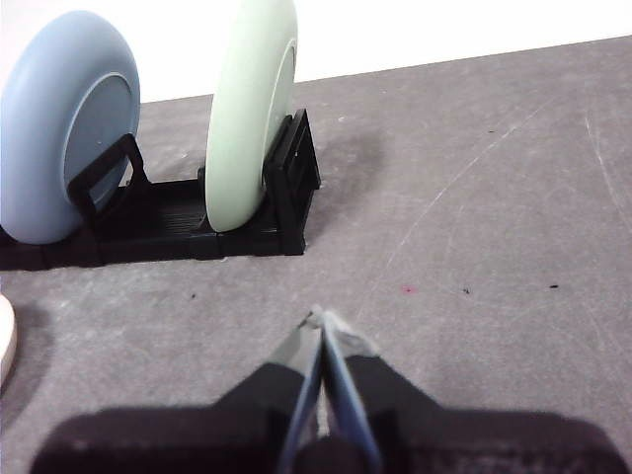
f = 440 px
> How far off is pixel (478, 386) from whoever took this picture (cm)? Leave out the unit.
23.7
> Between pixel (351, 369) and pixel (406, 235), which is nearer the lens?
pixel (351, 369)
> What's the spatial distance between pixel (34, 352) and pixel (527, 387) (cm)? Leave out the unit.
32.2
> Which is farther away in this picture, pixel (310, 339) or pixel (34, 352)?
pixel (34, 352)
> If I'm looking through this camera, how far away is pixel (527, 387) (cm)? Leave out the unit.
23.1
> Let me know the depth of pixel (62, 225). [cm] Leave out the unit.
36.9
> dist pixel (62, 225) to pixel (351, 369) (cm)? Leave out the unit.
35.6
